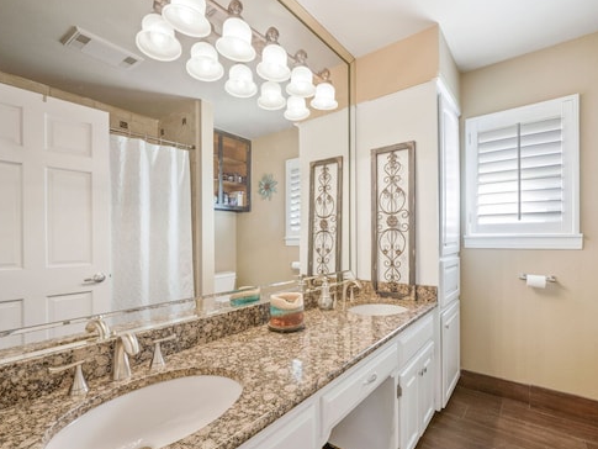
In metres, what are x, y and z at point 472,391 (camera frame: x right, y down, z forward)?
(1.33, 1.27, 2.08)

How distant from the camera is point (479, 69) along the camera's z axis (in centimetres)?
224

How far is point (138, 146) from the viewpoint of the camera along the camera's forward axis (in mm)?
1071

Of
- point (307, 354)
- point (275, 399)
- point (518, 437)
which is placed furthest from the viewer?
point (518, 437)

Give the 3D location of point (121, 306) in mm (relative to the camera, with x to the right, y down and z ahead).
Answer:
(-580, 274, 1003)

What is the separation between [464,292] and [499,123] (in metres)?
1.30

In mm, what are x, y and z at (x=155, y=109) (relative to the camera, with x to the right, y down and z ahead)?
(-503, -407, 1109)

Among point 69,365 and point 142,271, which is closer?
point 69,365

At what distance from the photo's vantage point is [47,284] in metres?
0.88

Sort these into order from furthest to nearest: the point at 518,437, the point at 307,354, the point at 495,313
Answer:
the point at 495,313 → the point at 518,437 → the point at 307,354

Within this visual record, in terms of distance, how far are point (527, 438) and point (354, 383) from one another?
1438 millimetres

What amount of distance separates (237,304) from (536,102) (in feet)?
7.74

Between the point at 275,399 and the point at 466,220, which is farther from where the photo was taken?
the point at 466,220

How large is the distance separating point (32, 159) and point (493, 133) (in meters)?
2.56

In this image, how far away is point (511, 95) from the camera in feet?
6.83

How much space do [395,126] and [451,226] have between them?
0.80 metres

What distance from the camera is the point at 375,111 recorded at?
2.07 m

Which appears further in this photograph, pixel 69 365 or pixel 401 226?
pixel 401 226

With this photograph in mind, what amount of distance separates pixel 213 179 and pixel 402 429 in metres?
1.46

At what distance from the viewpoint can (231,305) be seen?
1.30m

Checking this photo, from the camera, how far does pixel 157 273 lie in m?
1.10

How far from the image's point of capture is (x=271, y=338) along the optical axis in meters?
1.19

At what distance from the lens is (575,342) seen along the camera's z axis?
70.2 inches
